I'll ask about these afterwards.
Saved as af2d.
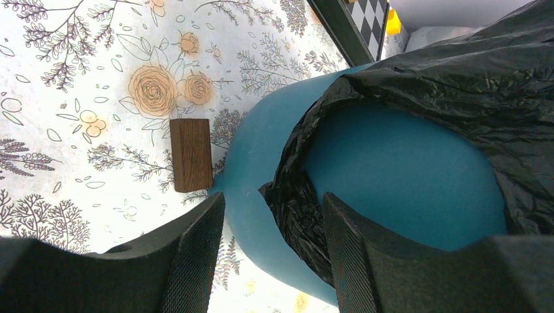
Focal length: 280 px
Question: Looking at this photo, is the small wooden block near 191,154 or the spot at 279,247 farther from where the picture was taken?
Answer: The small wooden block near 191,154.

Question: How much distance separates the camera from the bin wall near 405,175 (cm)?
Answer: 12cm.

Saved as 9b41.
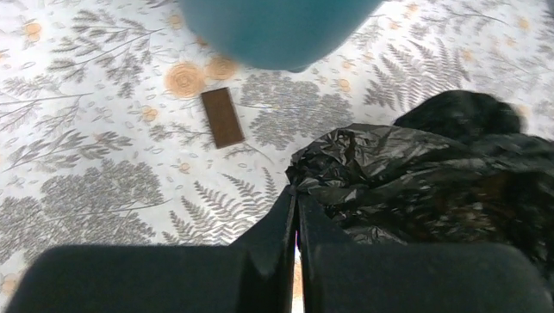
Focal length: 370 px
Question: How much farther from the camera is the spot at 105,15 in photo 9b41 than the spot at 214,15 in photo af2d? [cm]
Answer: 14cm.

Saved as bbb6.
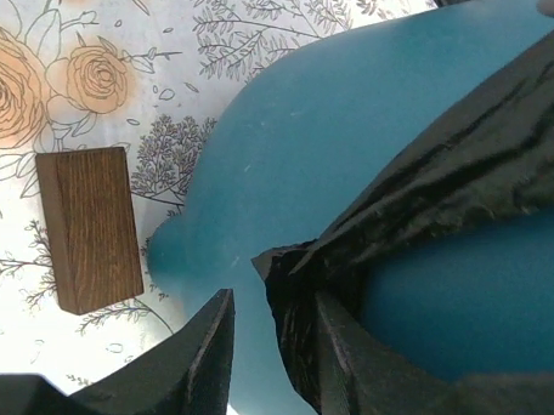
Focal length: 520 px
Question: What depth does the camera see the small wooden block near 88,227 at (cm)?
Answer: 19cm.

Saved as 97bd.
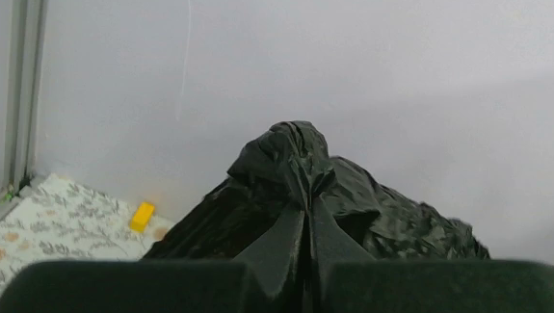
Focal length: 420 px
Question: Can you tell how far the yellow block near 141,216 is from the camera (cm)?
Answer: 79cm.

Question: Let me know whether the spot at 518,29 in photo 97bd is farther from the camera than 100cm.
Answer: No.

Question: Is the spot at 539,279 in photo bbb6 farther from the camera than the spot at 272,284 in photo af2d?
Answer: No.

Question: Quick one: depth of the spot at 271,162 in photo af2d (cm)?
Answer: 19cm.

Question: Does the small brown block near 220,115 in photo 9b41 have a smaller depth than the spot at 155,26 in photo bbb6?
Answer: No.

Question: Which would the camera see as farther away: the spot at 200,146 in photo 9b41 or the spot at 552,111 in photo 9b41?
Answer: The spot at 552,111 in photo 9b41.

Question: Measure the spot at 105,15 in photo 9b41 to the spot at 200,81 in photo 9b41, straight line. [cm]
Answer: 12cm.

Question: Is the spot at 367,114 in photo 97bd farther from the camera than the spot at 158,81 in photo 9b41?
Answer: Yes.

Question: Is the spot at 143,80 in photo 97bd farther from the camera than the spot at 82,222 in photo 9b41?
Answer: Yes.

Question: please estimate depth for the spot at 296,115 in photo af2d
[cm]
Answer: 18cm.

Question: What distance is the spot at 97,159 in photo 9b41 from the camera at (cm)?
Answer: 38cm.

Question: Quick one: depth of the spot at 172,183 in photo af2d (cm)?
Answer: 23cm.

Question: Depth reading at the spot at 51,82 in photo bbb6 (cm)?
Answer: 19cm.

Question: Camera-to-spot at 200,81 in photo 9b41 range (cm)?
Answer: 40cm.

